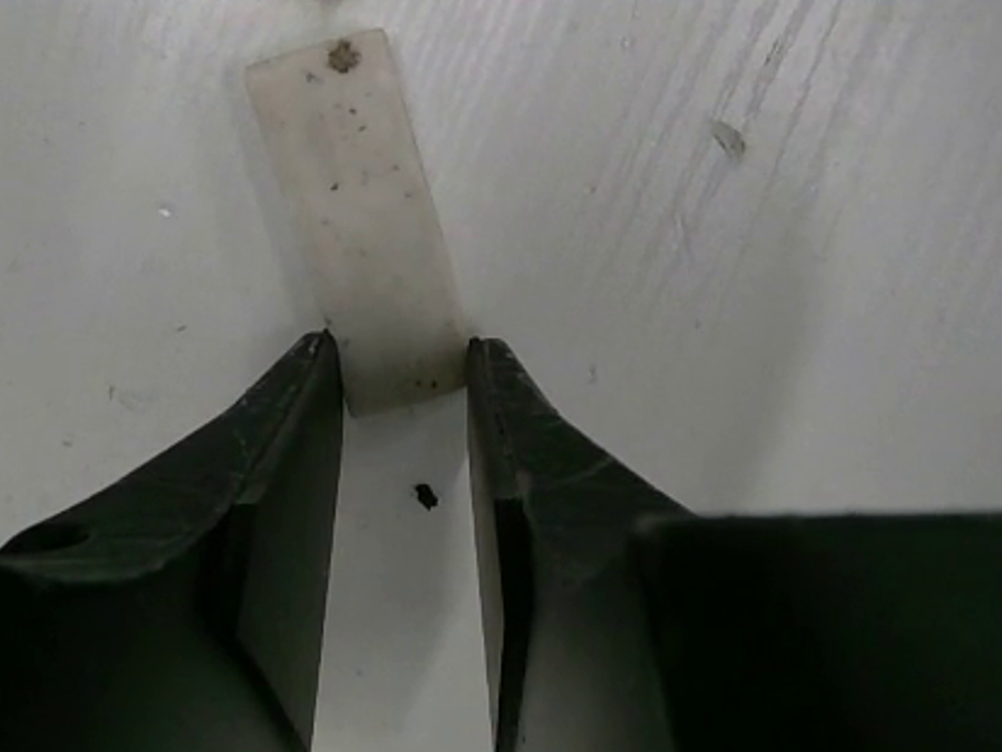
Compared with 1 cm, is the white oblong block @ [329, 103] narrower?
Nope
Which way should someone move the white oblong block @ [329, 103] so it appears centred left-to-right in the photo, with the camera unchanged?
right
